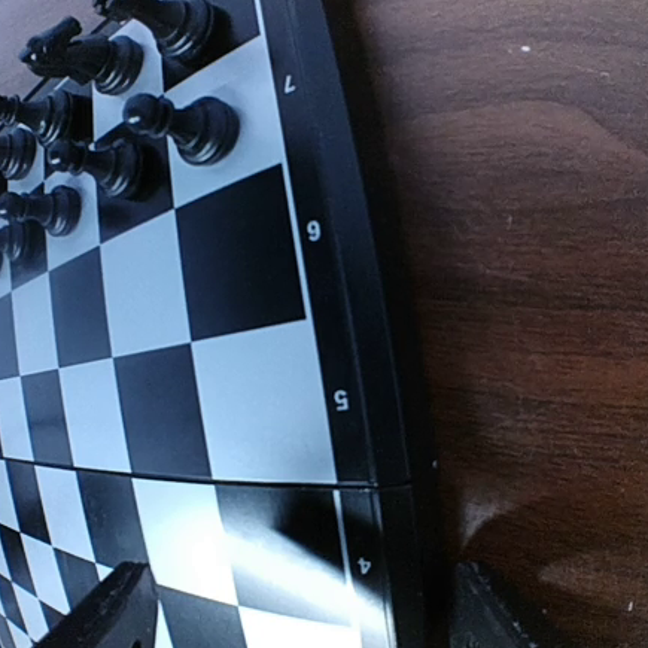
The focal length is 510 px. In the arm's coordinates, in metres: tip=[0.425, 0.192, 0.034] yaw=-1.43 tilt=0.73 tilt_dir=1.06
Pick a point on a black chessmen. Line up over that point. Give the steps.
Black chessmen: pixel (206, 127)
Where the gripper would land: (314, 587)
Offset right in the picture ≈ -0.021 m
Offset up in the picture ≈ 0.096 m
Picture right, in the arm's axes = (cos(yaw), sin(yaw)) = (cos(-1.43), sin(-1.43)) = (0.140, -0.990)
Picture up, in the arm's axes = (-sin(yaw), cos(yaw)) = (0.990, 0.140)
Move = offset right · picture right + offset up · picture up = -0.021 · (0.140, -0.990) + 0.096 · (0.990, 0.140) = (0.092, 0.034) m
New position = tip + move = (0.425, 0.192) + (0.092, 0.034) = (0.517, 0.226) m
Distance to move = √(0.092² + 0.034²) = 0.098 m
Lined up before moving (within 0.02 m)? 0.098 ≥ 0.02, so no
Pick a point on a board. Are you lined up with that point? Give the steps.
Board: pixel (170, 388)
Where the gripper would land: (314, 587)
Offset right in the picture ≈ -0.039 m
Offset up in the picture ≈ 0.040 m
Picture right, in the arm's axes = (cos(yaw), sin(yaw)) = (cos(-1.43), sin(-1.43)) = (0.140, -0.990)
Picture up, in the arm's axes = (-sin(yaw), cos(yaw)) = (0.990, 0.140)
Move = offset right · picture right + offset up · picture up = -0.039 · (0.140, -0.990) + 0.040 · (0.990, 0.140) = (0.034, 0.044) m
New position = tip + move = (0.425, 0.192) + (0.034, 0.044) = (0.459, 0.236) m
Distance to move = √(0.034² + 0.044²) = 0.056 m
Lined up (within 0.02 m)? 0.056 ≥ 0.02, so no
